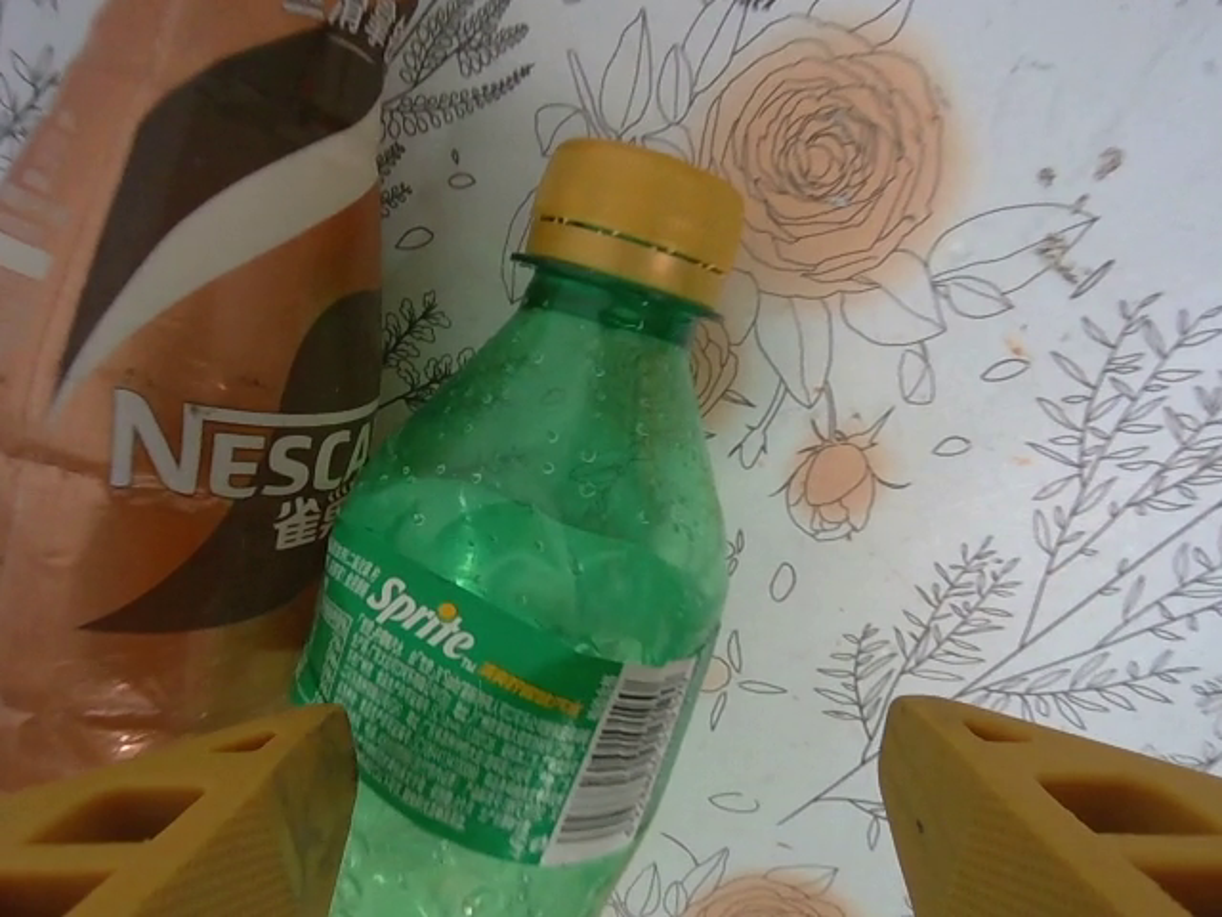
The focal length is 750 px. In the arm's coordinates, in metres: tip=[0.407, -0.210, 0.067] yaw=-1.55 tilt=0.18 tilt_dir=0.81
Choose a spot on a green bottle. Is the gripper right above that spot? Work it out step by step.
Green bottle: pixel (537, 633)
Where the gripper would land: (619, 730)
Offset right in the picture ≈ -0.011 m
Offset up in the picture ≈ 0.013 m
Picture right, in the arm's axes = (cos(yaw), sin(yaw)) = (cos(-1.55), sin(-1.55)) = (0.021, -1.000)
Picture up, in the arm's axes = (-sin(yaw), cos(yaw)) = (1.000, 0.021)
Move = offset right × picture right + offset up × picture up = -0.011 × (0.021, -1.000) + 0.013 × (1.000, 0.021) = (0.013, 0.011) m
Goal = tip + move = (0.407, -0.210) + (0.013, 0.011) = (0.420, -0.199) m
Distance to move = √(0.013² + 0.011²) = 0.017 m
Lined up (within 0.02 m)? 0.017 < 0.02, so yes
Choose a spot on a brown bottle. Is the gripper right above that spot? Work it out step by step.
Brown bottle: pixel (193, 383)
Where the gripper would land: (619, 730)
Offset right in the picture ≈ -0.053 m
Offset up in the picture ≈ 0.044 m
Picture right, in the arm's axes = (cos(yaw), sin(yaw)) = (cos(-1.55), sin(-1.55)) = (0.021, -1.000)
Picture up, in the arm's axes = (-sin(yaw), cos(yaw)) = (1.000, 0.021)
Move = offset right × picture right + offset up × picture up = -0.053 × (0.021, -1.000) + 0.044 × (1.000, 0.021) = (0.043, 0.054) m
Goal = tip + move = (0.407, -0.210) + (0.043, 0.054) = (0.450, -0.156) m
Distance to move = √(0.043² + 0.054²) = 0.069 m
Lined up (within 0.02 m)? 0.069 ≥ 0.02, so no
